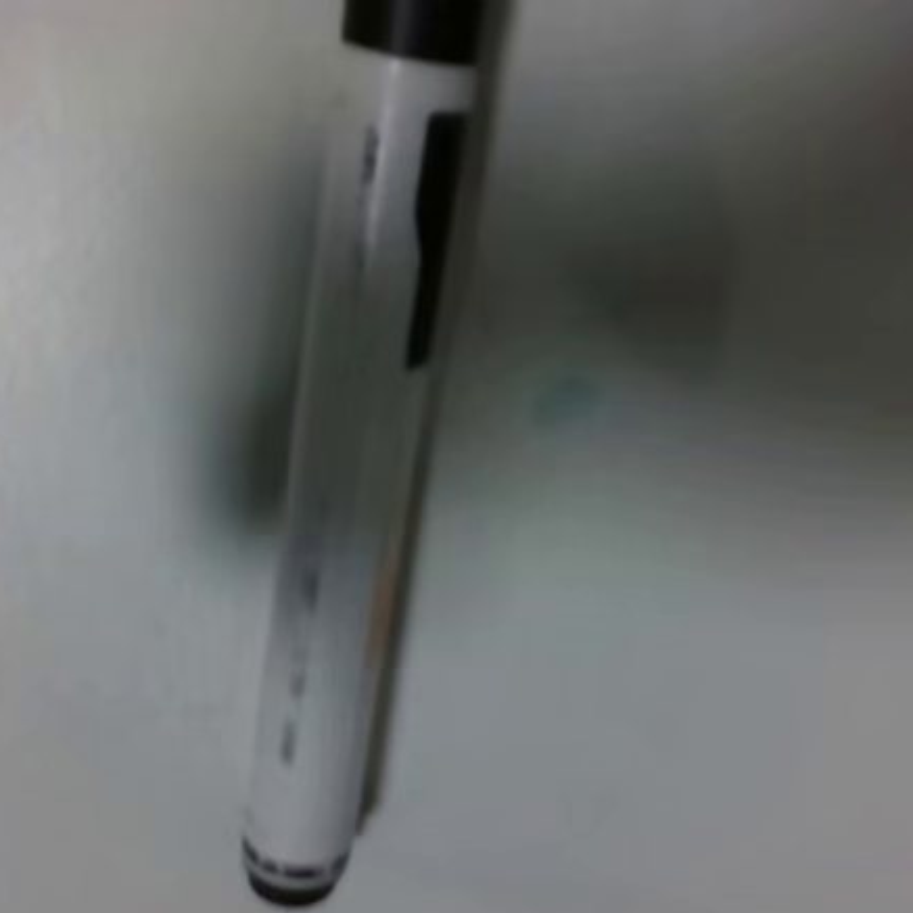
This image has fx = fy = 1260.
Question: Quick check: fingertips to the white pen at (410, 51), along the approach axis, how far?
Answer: 3.0 centimeters.

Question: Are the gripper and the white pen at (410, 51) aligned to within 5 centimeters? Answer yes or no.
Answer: No

